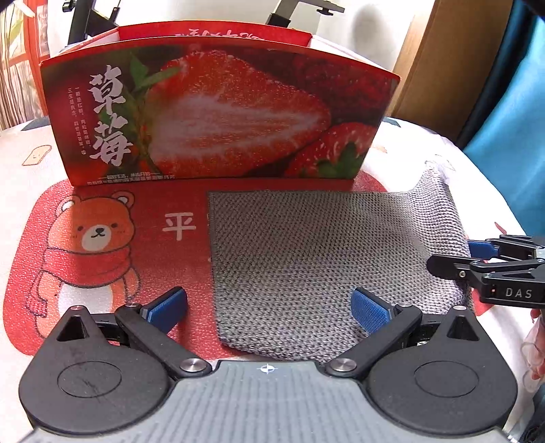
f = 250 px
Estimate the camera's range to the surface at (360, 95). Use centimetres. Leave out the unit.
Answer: 19.0
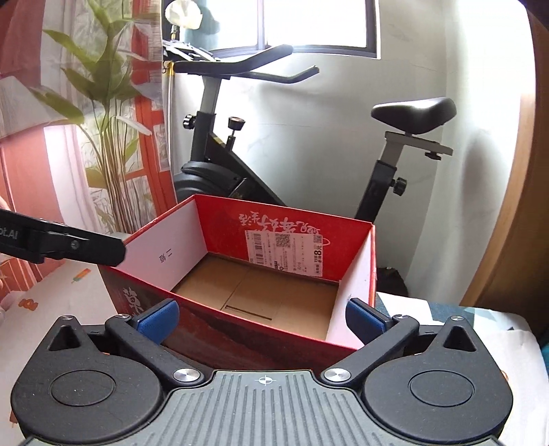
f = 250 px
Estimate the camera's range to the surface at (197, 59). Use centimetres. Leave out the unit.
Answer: 61.5
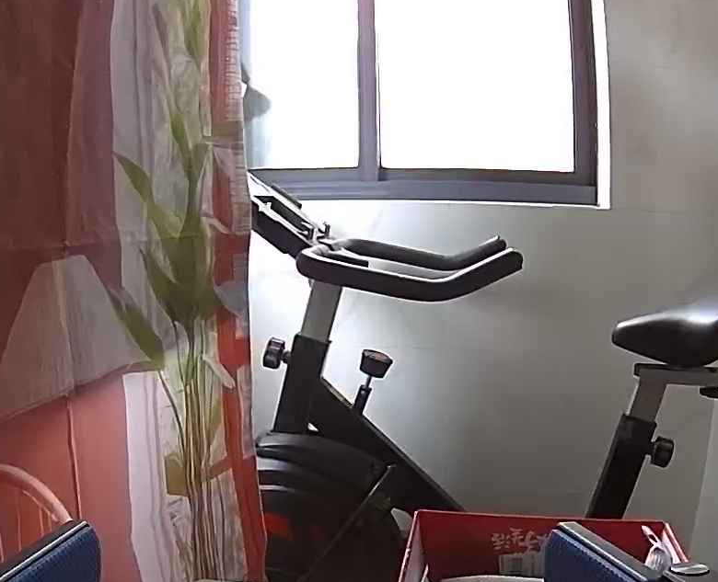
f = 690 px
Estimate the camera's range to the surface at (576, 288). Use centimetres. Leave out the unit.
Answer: 137.5
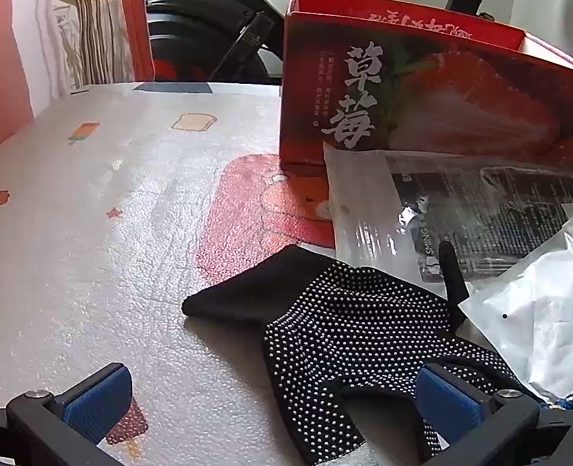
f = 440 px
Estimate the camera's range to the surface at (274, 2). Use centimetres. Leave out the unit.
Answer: 107.4
